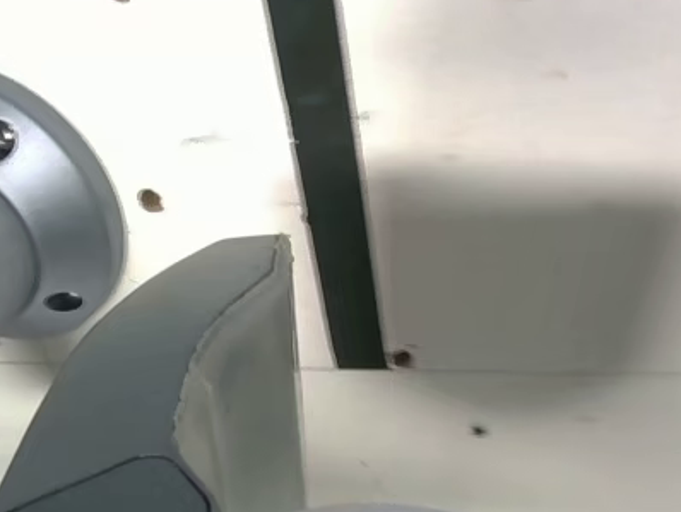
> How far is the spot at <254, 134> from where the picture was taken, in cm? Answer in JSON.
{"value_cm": 20.4}
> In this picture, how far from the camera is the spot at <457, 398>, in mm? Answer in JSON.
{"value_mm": 245}
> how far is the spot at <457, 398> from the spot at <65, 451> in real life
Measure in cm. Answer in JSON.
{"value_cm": 19.0}
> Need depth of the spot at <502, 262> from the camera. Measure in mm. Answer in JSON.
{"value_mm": 214}
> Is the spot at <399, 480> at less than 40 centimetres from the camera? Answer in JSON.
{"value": true}
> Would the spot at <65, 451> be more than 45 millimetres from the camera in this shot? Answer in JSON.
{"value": true}
